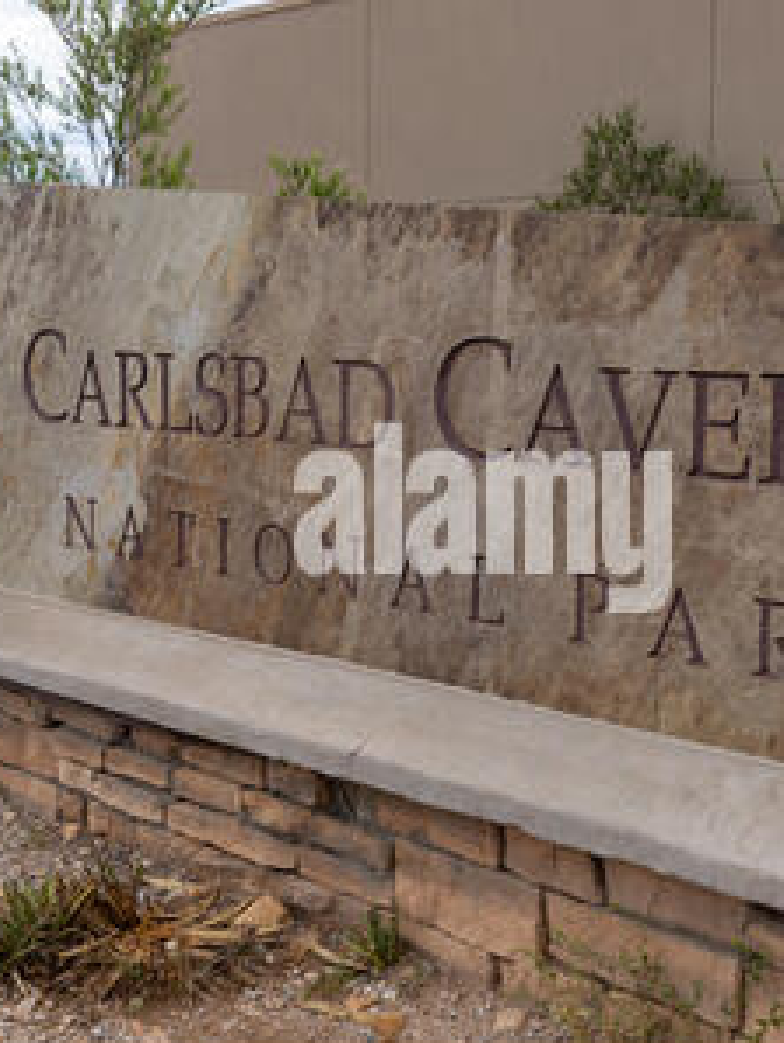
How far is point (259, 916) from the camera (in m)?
3.645
